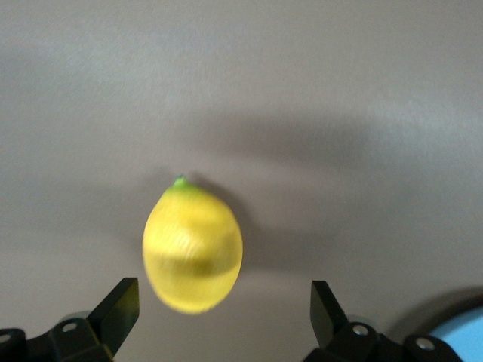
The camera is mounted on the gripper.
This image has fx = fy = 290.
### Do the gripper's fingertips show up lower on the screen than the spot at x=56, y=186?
yes

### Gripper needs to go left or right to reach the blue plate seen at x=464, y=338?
right

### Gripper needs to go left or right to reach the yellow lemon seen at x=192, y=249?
left

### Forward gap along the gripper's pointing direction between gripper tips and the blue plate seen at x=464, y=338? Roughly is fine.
0.08 metres

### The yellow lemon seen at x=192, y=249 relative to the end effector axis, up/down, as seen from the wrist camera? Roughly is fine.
up: 0.02 metres

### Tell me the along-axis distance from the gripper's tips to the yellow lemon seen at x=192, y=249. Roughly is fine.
0.01 metres

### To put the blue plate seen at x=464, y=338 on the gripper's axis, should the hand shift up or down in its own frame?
down

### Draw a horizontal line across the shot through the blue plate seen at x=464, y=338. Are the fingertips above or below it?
above

